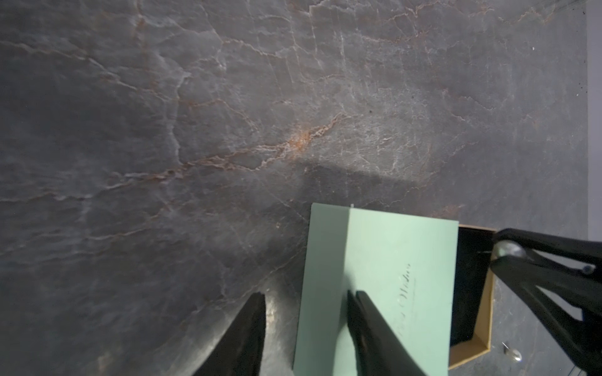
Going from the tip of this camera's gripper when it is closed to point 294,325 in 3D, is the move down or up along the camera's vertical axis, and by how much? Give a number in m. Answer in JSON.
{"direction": "down", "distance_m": 0.025}

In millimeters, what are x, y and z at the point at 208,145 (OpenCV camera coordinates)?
(-45, -18, 100)

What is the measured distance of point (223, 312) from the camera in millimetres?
103

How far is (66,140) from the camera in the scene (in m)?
0.078

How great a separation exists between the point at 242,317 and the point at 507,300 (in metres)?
0.331

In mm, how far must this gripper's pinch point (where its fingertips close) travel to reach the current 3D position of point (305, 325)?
28

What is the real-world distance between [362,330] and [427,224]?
0.068m

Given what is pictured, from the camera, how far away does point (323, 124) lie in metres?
0.130

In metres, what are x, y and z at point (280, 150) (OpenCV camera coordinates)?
(-0.013, -0.018, 0.117)

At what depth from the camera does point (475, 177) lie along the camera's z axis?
8.57 inches

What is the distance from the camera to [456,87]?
201 mm

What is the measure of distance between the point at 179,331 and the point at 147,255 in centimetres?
3.6

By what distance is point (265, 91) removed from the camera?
0.113m

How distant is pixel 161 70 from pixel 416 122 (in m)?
0.174

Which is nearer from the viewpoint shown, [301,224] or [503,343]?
[301,224]

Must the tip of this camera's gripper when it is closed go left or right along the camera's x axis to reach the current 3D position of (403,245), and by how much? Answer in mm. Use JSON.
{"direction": "right", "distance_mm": 51}

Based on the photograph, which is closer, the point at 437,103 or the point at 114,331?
the point at 114,331

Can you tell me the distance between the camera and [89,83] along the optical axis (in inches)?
3.18

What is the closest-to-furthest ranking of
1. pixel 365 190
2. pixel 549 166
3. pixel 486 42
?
pixel 365 190 < pixel 486 42 < pixel 549 166

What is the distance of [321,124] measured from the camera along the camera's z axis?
0.426 ft

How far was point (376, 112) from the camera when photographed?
152mm

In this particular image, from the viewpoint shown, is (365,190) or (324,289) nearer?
(324,289)

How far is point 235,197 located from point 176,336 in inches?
2.48

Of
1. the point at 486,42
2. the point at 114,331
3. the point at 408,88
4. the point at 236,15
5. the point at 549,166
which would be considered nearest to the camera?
the point at 114,331

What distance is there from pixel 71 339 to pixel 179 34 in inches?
4.82

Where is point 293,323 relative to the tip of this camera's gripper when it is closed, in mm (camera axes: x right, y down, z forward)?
(-5, 24, 26)

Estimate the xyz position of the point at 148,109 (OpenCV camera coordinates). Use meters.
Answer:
(-0.066, -0.030, 0.089)
